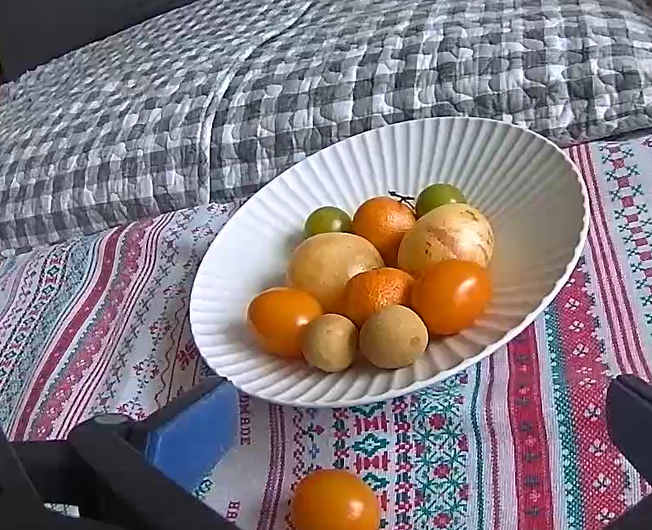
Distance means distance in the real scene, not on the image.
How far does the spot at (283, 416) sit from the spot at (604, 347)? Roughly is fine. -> Approx. 0.15 metres.
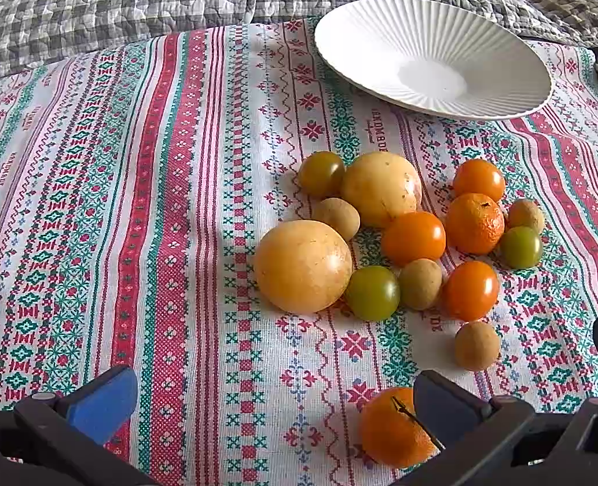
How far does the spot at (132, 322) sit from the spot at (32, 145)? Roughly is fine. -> Approx. 0.21 metres.
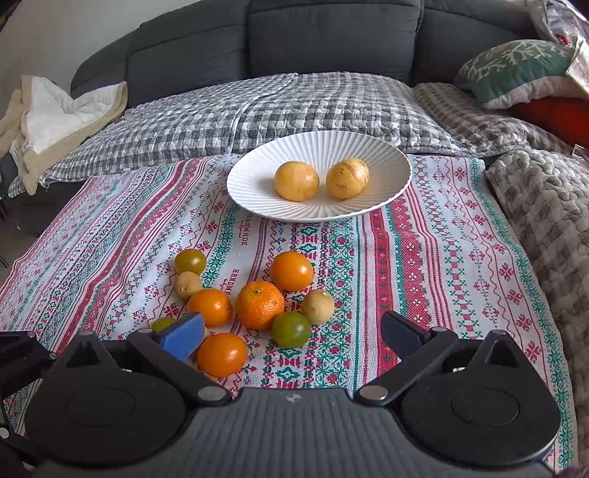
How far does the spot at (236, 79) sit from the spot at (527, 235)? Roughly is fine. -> Approx. 0.97 metres.
